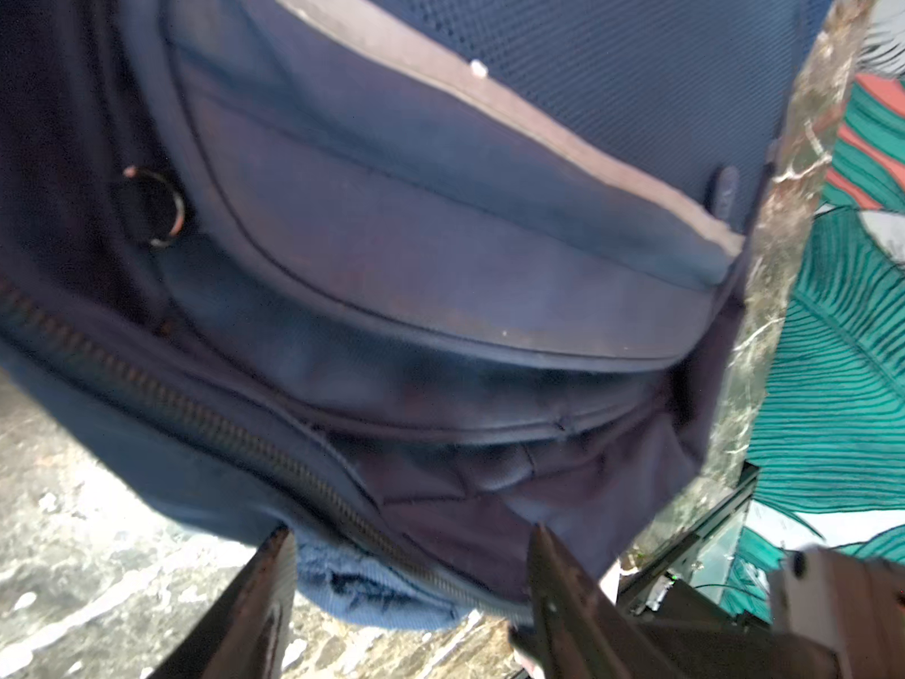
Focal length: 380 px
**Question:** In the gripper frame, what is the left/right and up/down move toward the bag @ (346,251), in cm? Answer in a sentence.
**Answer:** The end effector points straight at the bag after shifting 1.3 cm to the left and 6.5 cm up.

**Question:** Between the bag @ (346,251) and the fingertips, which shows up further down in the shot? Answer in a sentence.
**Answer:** In the shot, the fingertips appear further down.

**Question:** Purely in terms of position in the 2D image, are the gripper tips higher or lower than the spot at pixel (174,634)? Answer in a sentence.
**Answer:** In the 2D image, the gripper tips appear higher than the spot at pixel (174,634).

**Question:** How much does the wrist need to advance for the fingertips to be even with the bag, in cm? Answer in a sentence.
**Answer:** The axial distance from the jaws to the bag is 2.0 cm.

